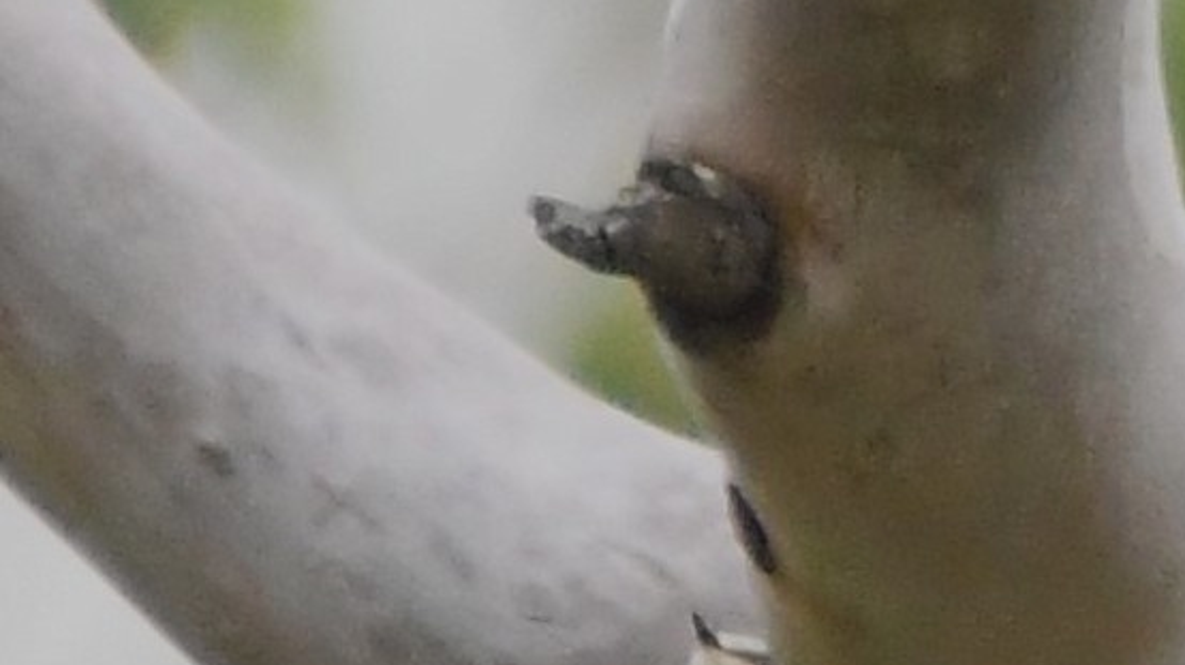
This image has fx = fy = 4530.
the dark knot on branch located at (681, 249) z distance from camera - 51.5 cm
